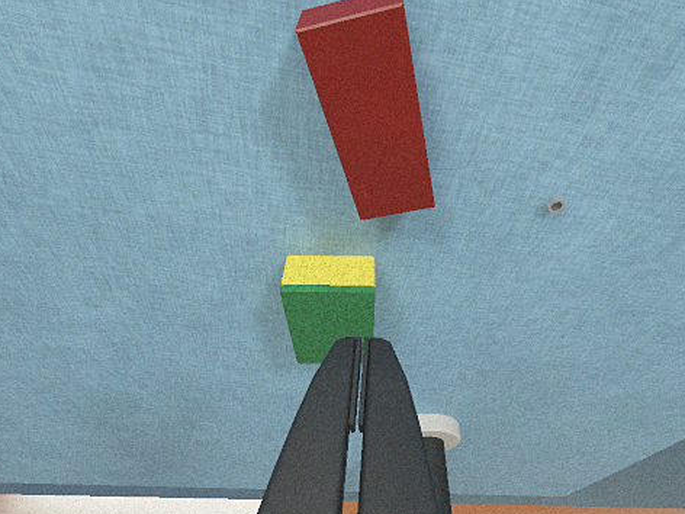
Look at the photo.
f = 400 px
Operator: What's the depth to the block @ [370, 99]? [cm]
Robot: 17.8 cm
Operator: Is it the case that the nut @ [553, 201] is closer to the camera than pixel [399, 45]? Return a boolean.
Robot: False
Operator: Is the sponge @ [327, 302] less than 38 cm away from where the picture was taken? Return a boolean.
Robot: True
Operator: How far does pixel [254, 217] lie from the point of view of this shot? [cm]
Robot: 26.4 cm
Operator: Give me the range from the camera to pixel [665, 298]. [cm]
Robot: 30.0 cm
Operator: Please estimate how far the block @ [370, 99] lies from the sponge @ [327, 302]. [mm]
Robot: 137 mm
